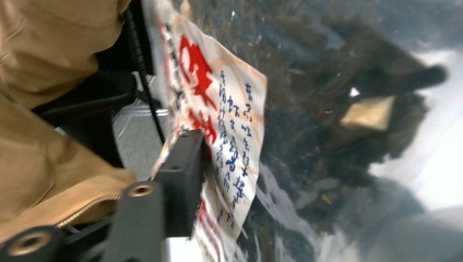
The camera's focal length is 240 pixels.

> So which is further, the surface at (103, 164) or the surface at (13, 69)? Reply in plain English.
I think the surface at (103, 164).
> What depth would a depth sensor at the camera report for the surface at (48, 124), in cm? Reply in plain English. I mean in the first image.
33.4 centimeters or so.
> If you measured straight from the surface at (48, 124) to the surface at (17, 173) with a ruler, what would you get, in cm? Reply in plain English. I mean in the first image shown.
Around 9.6 centimeters, point to point.
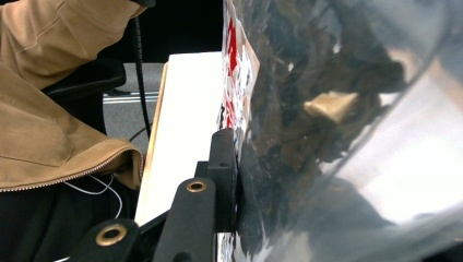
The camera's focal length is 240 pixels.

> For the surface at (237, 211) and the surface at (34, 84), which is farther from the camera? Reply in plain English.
The more distant is the surface at (34, 84).
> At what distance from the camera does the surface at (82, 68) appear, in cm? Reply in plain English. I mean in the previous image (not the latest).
The camera is 30.9 centimeters from the surface at (82, 68).
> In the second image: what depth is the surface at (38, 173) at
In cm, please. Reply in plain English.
Estimated at 28.8 centimeters.
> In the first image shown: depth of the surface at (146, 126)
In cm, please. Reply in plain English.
About 132.7 centimeters from the camera.
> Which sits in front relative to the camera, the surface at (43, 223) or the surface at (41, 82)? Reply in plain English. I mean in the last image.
The surface at (43, 223) is closest.
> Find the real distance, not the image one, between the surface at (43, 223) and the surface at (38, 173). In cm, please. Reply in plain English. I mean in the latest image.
About 6.1 centimeters.
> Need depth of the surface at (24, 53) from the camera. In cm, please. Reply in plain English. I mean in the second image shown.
34.9 centimeters.
